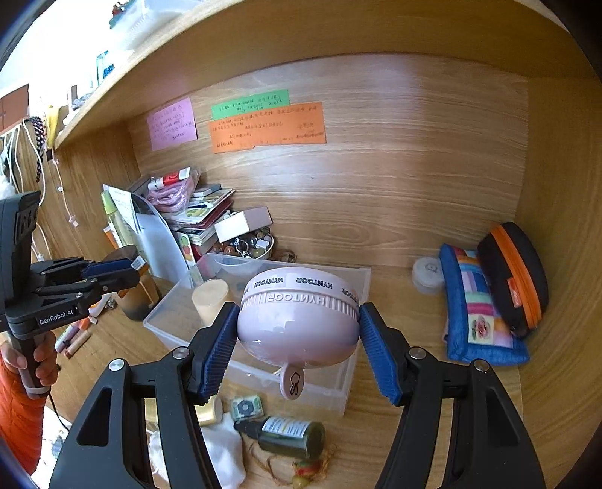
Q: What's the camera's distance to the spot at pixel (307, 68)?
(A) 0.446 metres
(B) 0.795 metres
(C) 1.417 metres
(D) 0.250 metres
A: (D)
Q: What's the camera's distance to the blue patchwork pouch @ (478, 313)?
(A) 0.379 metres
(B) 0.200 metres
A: (B)
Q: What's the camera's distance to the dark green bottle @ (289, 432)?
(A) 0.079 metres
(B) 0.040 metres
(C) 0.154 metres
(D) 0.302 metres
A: (C)
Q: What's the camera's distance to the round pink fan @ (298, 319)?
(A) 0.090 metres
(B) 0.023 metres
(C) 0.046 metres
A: (A)
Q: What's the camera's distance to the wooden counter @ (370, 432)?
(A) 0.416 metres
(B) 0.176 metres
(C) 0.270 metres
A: (B)
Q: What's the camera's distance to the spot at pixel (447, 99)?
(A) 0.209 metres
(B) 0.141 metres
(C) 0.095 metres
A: (A)
